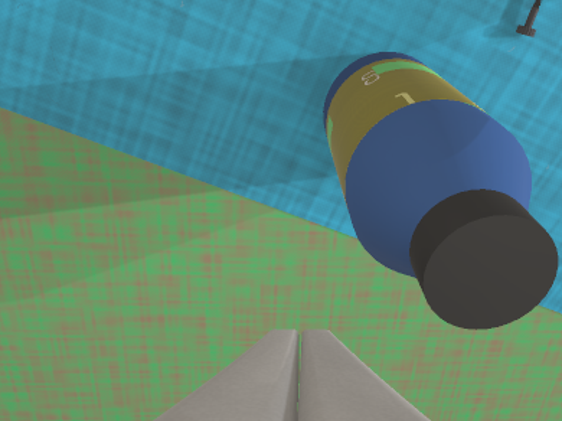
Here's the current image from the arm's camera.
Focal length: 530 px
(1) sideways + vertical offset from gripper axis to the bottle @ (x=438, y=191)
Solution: 33 mm to the right; 36 mm up.
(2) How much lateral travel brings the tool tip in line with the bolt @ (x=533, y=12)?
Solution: 88 mm to the right.
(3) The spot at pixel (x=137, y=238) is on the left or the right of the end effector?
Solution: Left.
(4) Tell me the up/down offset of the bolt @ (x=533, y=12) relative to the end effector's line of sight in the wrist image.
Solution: 67 mm up.
